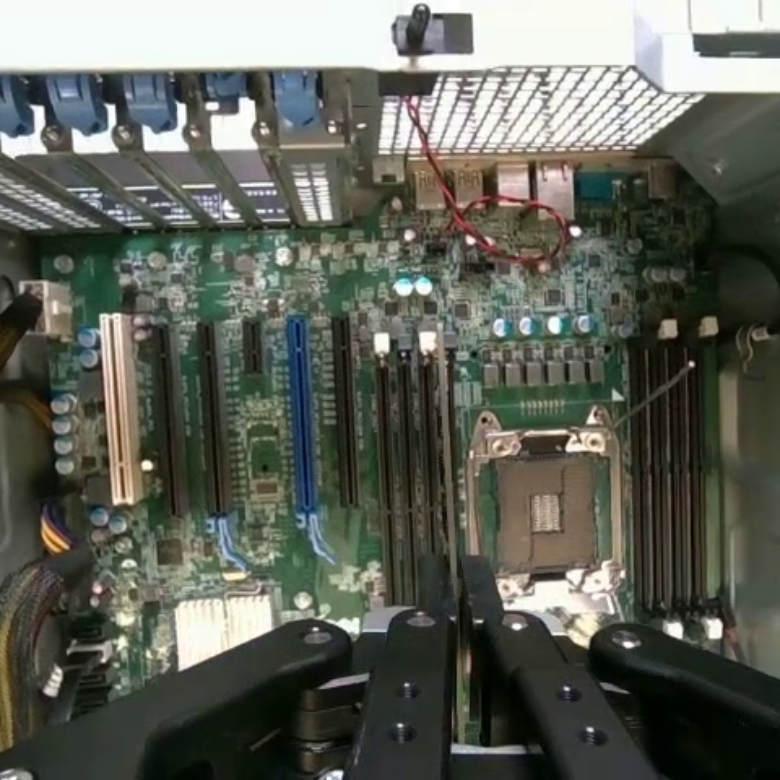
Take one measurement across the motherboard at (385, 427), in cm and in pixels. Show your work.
Physical size ≈ 32.0 cm
Opposite edges: (55, 466), (712, 390)
Size in pixels = sqrt((712 - 55)^2 + (466 - 390)^2) = 661 px
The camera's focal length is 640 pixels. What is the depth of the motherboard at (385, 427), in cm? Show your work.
Distance = focal length * physical size / size in pixels = 640 * 32.0 / 661 = 31.0 cm
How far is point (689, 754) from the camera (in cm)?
9.2
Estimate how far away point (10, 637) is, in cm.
22.1
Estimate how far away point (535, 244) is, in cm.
31.3
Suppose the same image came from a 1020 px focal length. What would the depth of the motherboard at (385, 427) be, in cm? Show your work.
Distance = focal length * physical size / size in pixels = 1020 * 32.0 / 661 = 49.4 cm
